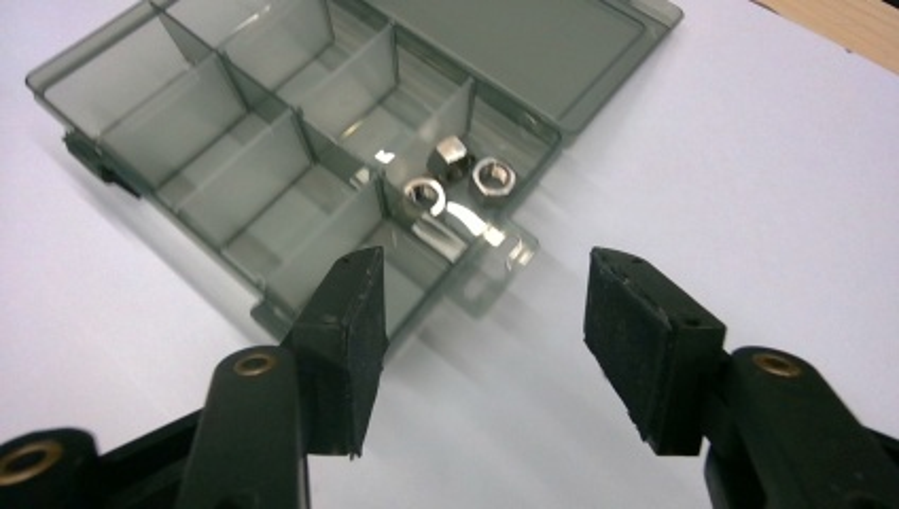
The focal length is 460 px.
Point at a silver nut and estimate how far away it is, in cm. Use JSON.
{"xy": [450, 162], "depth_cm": 21.4}
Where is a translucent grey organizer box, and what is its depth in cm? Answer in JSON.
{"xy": [191, 121], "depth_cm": 21.6}
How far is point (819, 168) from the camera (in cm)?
24.5
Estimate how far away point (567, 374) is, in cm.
20.2
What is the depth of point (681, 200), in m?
0.234
